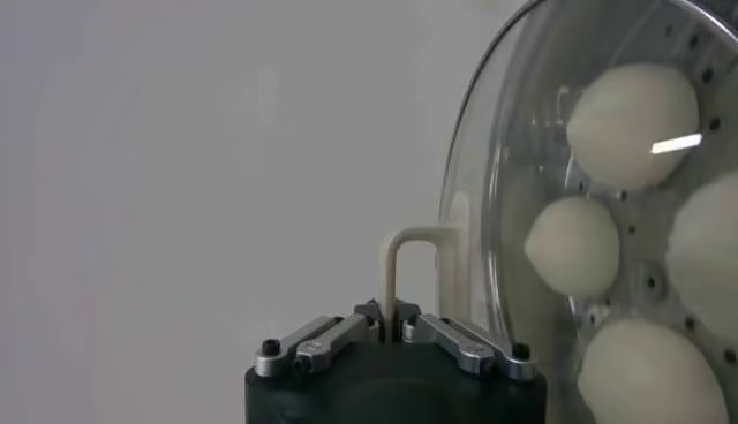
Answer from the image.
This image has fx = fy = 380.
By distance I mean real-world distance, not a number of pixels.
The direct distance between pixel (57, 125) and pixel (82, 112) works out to 4.1 centimeters.
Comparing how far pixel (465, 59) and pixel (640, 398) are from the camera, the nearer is pixel (640, 398).
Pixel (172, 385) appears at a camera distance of 52.8 centimeters.
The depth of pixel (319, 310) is 53.3 centimeters.
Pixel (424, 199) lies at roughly 53.7 centimeters from the camera.
